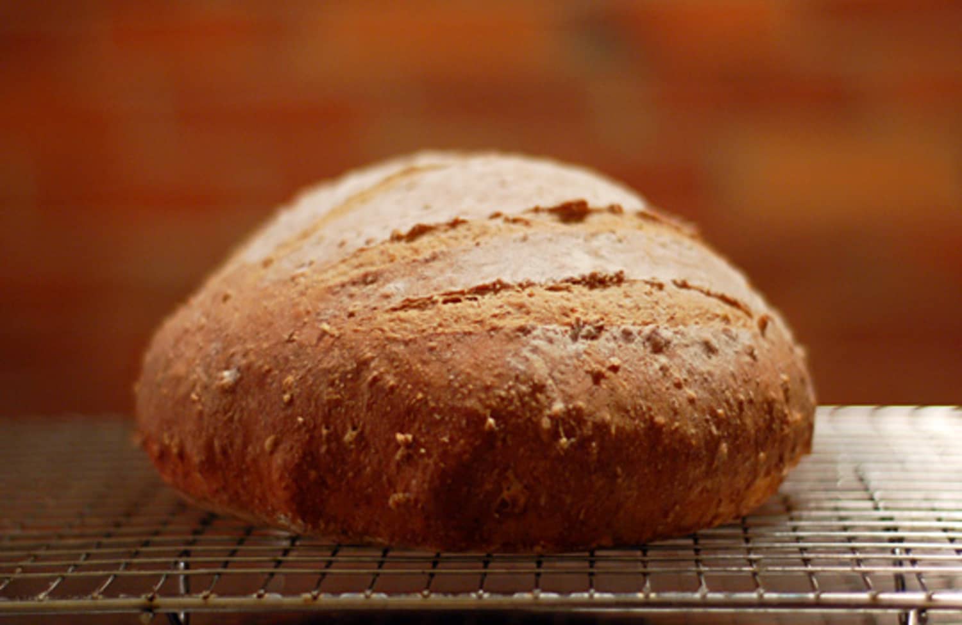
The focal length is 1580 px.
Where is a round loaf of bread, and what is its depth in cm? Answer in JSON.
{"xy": [478, 365], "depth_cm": 44.7}
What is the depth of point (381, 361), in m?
0.454
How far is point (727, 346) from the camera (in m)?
0.476
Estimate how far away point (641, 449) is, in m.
0.449
